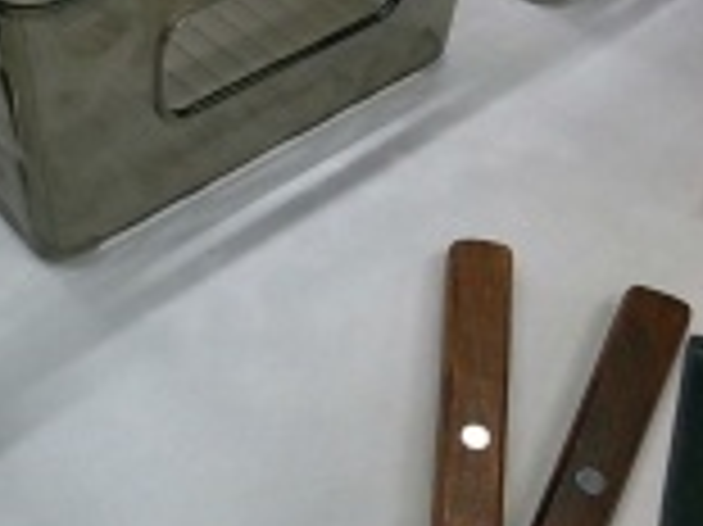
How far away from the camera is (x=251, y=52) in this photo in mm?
308

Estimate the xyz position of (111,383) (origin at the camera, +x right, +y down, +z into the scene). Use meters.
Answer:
(-0.057, 0.028, 0.225)

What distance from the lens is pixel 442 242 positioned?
26.9 centimetres

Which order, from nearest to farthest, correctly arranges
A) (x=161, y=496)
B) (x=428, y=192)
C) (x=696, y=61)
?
(x=161, y=496) < (x=428, y=192) < (x=696, y=61)

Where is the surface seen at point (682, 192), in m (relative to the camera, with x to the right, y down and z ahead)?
(0.092, -0.019, 0.294)

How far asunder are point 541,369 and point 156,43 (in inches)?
4.68

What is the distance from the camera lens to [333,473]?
0.217 m

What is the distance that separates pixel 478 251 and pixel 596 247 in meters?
0.040

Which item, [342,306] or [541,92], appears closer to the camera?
[342,306]

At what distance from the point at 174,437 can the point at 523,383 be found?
84mm

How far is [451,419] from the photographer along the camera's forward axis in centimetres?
21.8

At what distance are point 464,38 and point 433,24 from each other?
0.031 meters

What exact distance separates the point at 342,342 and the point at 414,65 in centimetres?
10.7

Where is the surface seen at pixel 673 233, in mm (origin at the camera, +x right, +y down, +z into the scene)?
(86, -7, 282)

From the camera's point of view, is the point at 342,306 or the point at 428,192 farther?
the point at 428,192

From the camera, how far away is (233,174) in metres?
0.277

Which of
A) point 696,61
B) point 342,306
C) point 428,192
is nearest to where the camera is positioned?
point 342,306

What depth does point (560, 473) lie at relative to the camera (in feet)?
0.703

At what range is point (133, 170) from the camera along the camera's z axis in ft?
0.791

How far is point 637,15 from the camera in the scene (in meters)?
0.351

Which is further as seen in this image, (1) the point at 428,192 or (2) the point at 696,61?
(2) the point at 696,61

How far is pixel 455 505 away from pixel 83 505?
7.8 cm

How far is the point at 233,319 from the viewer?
0.796 ft
